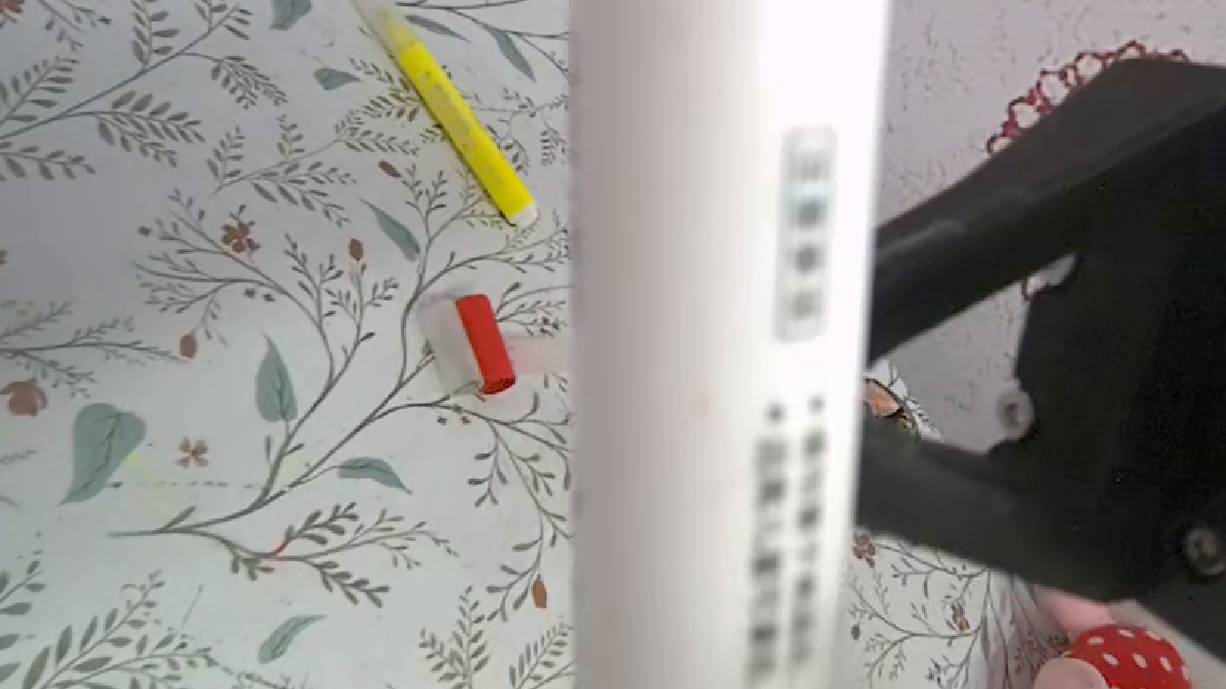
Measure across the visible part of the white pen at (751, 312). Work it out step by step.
Physical span ≈ 1.5 cm
Endpoints: (573, 312), (868, 312)
Span in the image = 868 − 573 = 295 px
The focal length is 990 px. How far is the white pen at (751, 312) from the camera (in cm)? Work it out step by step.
Distance from the camera = focal length × physical span ÷ span in the image = 990 × 1.5 ÷ 295 = 5.0 cm
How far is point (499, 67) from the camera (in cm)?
53.9
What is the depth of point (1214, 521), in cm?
13.2
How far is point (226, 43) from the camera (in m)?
0.422
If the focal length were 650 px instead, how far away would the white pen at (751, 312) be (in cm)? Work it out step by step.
Distance from the camera = focal length × physical span ÷ span in the image = 650 × 1.5 ÷ 295 = 3.3 cm
